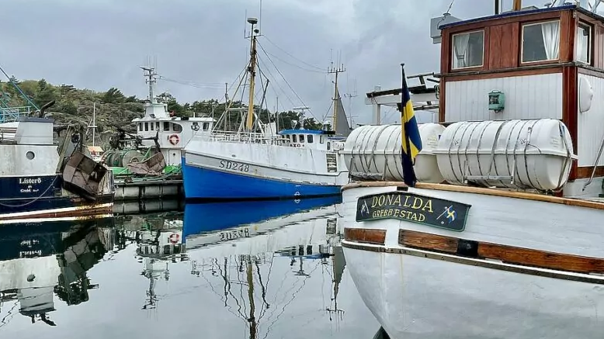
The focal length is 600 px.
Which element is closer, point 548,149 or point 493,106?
point 548,149

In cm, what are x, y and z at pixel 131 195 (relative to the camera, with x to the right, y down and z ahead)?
(-995, 155, 3591)

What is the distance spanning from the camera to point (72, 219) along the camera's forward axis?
2667cm

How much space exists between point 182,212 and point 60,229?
297 inches

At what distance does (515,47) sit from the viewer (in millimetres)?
8325

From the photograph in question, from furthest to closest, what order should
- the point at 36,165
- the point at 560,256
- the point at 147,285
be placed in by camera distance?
1. the point at 36,165
2. the point at 147,285
3. the point at 560,256

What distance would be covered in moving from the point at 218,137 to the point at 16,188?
10.7 m

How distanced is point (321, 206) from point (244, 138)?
5.75 meters

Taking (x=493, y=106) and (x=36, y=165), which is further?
(x=36, y=165)

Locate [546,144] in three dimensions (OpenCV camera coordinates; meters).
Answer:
(2.76, -0.28, 6.66)

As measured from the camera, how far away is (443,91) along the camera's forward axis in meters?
9.30

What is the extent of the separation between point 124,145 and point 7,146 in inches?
837

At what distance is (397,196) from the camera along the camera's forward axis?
7.06 metres

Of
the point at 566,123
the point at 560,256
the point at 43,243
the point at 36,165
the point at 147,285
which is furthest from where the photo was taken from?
the point at 36,165

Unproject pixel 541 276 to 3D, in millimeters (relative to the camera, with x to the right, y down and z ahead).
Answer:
(2594, 1161, 6408)

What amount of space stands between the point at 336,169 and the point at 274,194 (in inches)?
226

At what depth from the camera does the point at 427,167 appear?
25.8ft

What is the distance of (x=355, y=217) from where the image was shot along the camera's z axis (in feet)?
25.4

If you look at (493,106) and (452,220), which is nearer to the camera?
(452,220)

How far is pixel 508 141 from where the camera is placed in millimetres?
6926

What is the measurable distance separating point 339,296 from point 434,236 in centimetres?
646

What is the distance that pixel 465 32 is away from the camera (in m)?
8.92

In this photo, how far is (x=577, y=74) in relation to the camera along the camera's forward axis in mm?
7896
